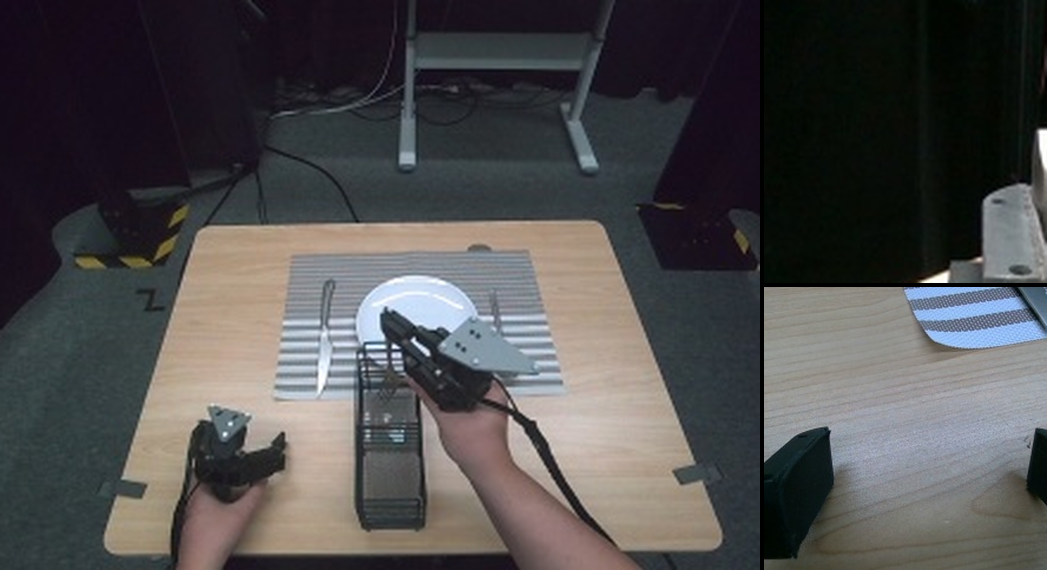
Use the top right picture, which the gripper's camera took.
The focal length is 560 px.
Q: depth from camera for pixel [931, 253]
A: 1.51 meters
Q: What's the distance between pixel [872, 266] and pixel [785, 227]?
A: 0.26 meters
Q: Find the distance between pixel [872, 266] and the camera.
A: 1.41 meters
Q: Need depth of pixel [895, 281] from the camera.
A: 1.46 meters
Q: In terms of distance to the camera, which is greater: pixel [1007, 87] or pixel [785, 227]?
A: Pixel [1007, 87]
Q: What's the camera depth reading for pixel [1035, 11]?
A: 1.42 meters
